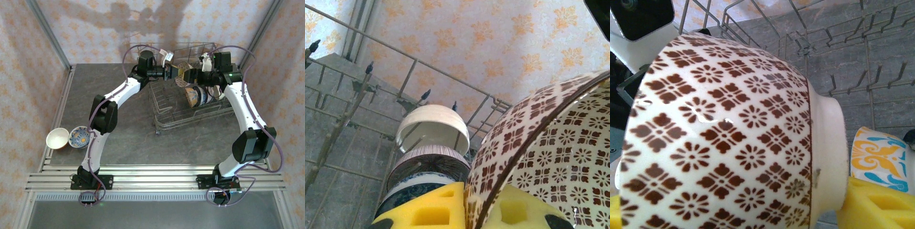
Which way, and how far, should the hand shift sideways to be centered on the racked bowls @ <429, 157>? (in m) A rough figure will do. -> Left 0.05m.
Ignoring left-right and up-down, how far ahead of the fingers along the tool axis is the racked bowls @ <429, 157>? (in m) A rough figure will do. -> About 0.15m.
